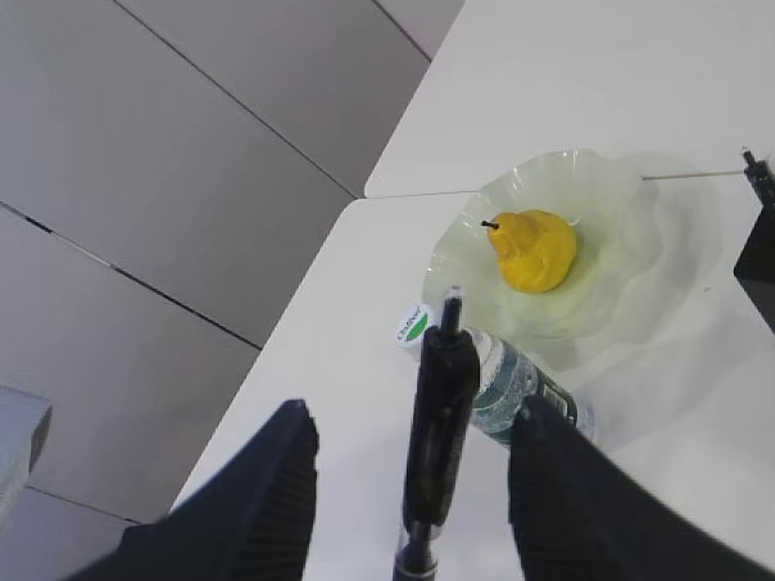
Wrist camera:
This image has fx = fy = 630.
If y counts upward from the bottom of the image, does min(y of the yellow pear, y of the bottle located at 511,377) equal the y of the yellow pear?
No.
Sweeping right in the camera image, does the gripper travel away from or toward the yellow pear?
Toward.
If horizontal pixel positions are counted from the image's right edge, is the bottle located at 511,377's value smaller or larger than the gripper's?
Smaller.
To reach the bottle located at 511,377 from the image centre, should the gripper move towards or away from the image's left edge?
Away from.
